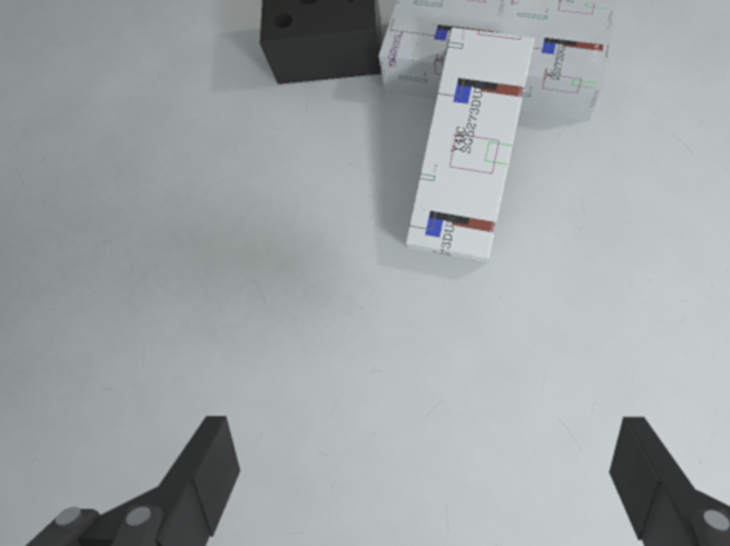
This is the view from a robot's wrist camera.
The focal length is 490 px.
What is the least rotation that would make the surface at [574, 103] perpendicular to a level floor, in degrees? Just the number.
0
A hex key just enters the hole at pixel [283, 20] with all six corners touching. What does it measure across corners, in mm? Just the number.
11
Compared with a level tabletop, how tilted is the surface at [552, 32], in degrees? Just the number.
0
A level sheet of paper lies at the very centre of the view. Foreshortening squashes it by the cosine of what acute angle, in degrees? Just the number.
24
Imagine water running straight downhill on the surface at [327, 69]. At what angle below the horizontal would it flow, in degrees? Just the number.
90
